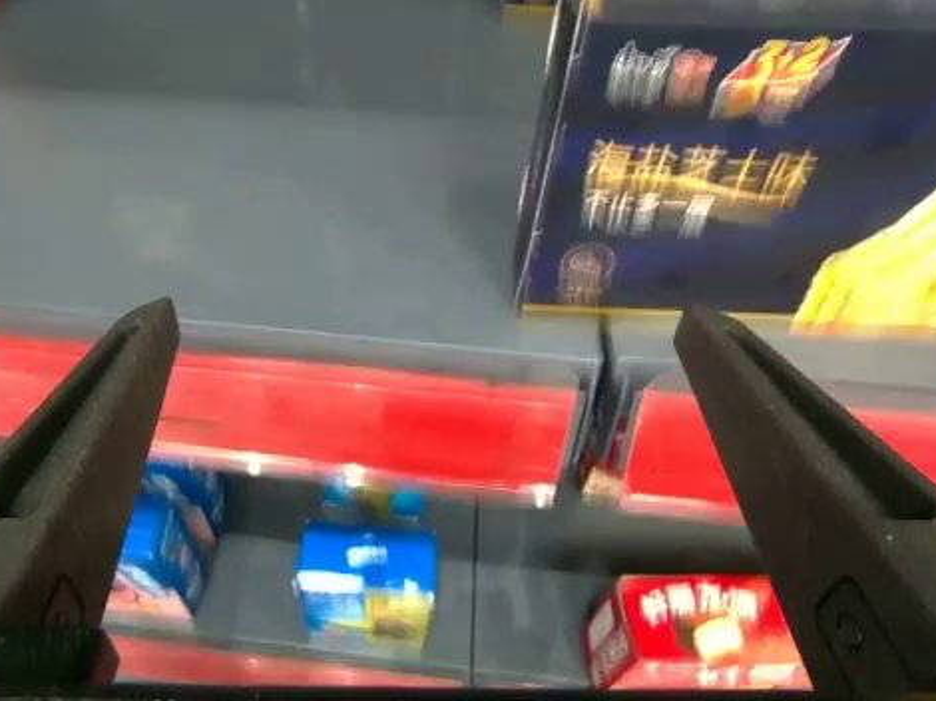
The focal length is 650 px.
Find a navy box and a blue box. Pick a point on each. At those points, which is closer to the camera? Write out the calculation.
Navy box: pixel (761, 156), depth: about 16.9 cm
Blue box: pixel (369, 564), depth: about 43.3 cm
Comparison: 16.9 < 43.3
Closer to the camera: navy box
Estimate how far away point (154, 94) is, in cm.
31.3
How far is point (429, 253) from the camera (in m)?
0.239
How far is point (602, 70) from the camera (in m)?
0.157
